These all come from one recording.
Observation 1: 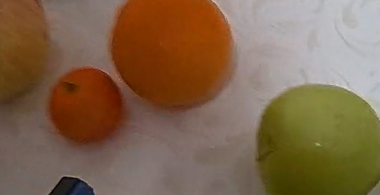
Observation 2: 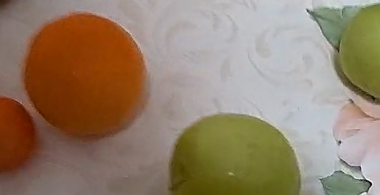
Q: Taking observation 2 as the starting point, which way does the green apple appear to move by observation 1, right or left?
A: right
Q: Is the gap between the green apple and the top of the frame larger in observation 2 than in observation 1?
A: yes
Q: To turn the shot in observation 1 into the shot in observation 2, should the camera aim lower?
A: no
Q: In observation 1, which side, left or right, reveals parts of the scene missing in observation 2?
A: left
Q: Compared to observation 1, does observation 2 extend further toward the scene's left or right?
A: right
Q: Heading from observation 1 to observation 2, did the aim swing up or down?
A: up
